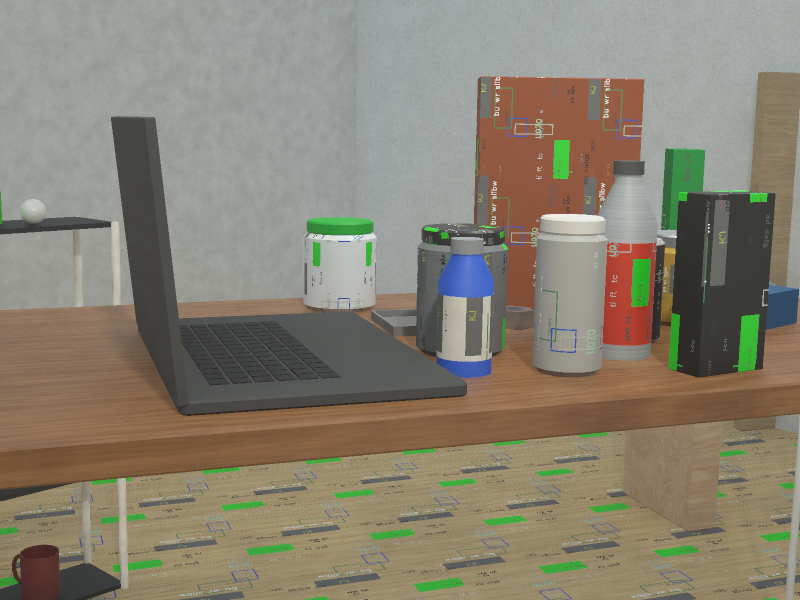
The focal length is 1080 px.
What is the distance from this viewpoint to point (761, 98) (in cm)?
394.2

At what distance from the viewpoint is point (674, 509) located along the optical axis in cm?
315.5

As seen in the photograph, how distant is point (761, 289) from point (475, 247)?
279 mm

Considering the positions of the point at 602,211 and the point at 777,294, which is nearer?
the point at 602,211

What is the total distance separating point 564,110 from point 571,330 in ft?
1.123

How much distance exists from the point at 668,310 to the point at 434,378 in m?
0.425

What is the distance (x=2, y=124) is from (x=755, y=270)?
3831 mm

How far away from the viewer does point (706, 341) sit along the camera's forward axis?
3.254 ft

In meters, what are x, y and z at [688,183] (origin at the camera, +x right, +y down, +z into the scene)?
(0.394, -0.159, 1.473)

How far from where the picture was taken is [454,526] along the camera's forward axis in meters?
3.112

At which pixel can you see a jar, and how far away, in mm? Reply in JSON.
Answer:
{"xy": [569, 295], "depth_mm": 969}

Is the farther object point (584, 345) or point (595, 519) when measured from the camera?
point (595, 519)

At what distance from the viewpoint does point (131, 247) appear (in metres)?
1.088

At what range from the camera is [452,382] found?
0.911 m

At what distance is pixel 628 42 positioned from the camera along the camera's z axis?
445.2cm

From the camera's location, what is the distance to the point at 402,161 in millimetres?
5424

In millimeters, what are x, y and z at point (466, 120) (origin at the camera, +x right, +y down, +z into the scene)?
(315, -849, 5104)

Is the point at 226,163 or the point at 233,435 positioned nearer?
the point at 233,435
